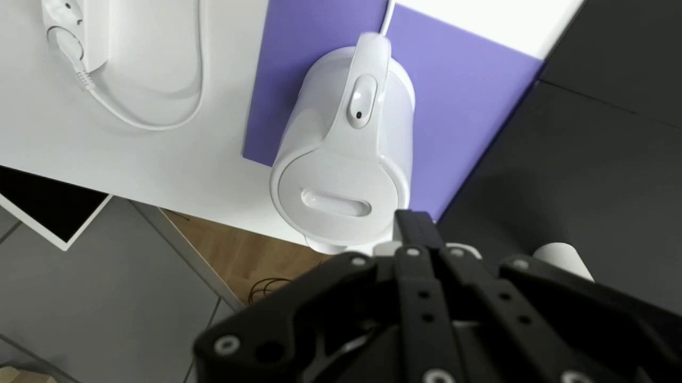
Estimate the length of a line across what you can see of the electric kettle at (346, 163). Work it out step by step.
True size: about 18.9 cm
Edge pixels: (321, 242), (388, 39)
Size in the image = sqrt((388 - 321)^2 + (242 - 39)^2) = 214 px
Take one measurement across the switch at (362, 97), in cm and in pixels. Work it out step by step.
True size: about 4.0 cm
Edge pixels: (355, 127), (369, 74)
Size in the image = sqrt((369 - 355)^2 + (127 - 74)^2) = 55 px
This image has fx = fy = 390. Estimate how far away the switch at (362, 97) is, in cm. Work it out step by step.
Depth = focal length * true size / size in the image = 390 * 4.0 / 55 = 28.4 cm
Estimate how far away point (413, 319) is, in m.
0.088
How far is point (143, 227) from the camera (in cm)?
162.5
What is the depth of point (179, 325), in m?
1.699
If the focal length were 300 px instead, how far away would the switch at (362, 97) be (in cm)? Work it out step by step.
Depth = focal length * true size / size in the image = 300 * 4.0 / 55 = 21.8 cm
